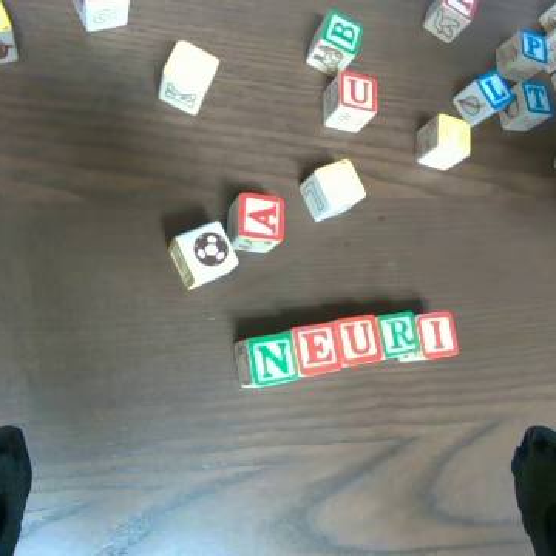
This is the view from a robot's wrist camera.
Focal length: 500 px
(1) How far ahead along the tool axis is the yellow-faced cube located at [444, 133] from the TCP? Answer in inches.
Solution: 12.8 inches
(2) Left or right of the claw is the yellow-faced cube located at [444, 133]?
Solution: right
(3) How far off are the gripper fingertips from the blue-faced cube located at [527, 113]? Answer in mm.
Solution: 436 millimeters
